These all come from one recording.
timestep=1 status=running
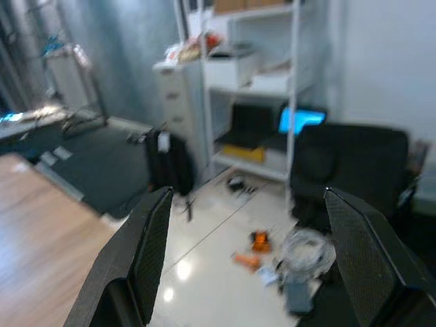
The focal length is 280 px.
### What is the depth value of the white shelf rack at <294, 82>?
About 41.4 inches from the camera.

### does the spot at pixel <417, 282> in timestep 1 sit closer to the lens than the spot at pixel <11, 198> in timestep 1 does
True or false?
True

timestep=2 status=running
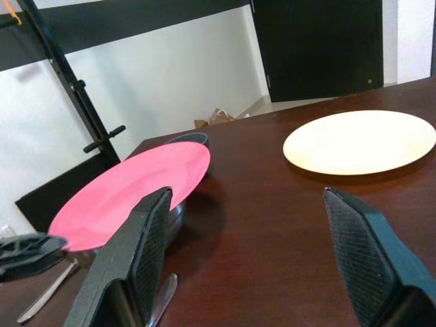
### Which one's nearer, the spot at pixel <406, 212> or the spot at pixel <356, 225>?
The closer one is the spot at pixel <356, 225>.

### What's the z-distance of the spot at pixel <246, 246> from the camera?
12.2 inches or so.

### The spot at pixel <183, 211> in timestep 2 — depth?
It's 13.8 inches away.

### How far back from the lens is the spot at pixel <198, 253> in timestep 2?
12.7 inches from the camera.

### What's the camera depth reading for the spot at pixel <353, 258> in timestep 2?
The depth is 3.3 inches.

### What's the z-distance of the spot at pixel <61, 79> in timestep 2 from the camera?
It's 38.4 inches away.

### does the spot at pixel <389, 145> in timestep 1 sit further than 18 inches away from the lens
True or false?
True

